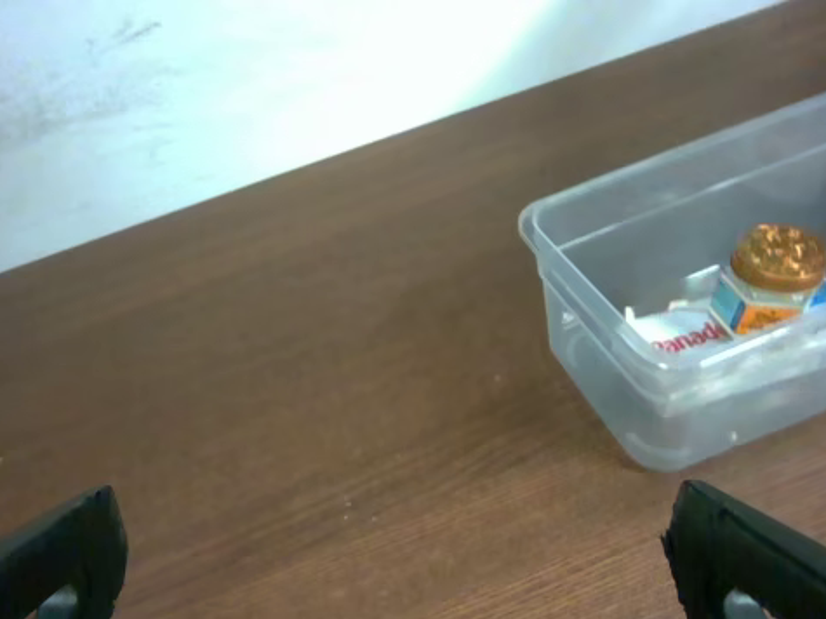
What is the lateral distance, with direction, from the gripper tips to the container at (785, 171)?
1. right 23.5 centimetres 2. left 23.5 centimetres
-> 1. right 23.5 centimetres
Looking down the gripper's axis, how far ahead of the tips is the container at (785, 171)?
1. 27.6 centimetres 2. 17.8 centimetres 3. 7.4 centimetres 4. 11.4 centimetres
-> 1. 27.6 centimetres
